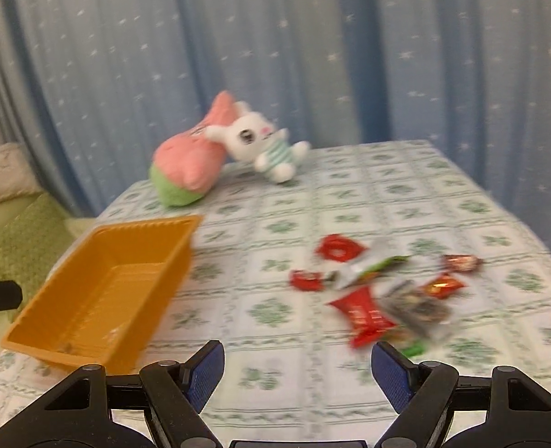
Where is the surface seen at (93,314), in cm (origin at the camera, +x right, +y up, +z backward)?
(-26.3, -12.1, -42.8)

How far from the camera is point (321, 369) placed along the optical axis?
0.289m

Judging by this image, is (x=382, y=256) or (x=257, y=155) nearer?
(x=382, y=256)

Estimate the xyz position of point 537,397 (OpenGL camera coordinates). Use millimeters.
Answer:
(64, -40, -57)

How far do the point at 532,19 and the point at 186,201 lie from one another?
35.32 inches

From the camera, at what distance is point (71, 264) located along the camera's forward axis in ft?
1.473

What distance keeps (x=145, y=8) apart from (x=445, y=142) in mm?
946

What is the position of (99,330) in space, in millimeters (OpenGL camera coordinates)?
(-237, -133, -395)

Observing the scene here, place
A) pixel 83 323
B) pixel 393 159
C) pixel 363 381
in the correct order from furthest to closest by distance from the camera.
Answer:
pixel 393 159
pixel 83 323
pixel 363 381

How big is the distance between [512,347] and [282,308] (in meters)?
0.248

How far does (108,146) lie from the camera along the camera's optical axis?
1181 millimetres

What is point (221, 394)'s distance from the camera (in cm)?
28.5

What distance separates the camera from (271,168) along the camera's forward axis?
645mm

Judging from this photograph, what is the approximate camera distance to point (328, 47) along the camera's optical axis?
70.8 cm

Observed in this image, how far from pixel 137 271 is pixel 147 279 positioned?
0.038 m

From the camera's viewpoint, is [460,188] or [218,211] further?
[218,211]

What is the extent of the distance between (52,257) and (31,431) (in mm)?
1360

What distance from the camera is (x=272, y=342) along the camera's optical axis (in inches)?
12.99

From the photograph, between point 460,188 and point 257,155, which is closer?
point 460,188

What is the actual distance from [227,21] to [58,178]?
39.81 inches

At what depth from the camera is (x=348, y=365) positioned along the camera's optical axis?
28.5 centimetres

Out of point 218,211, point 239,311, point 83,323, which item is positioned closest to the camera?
point 239,311

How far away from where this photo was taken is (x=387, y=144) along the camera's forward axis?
30.57 inches
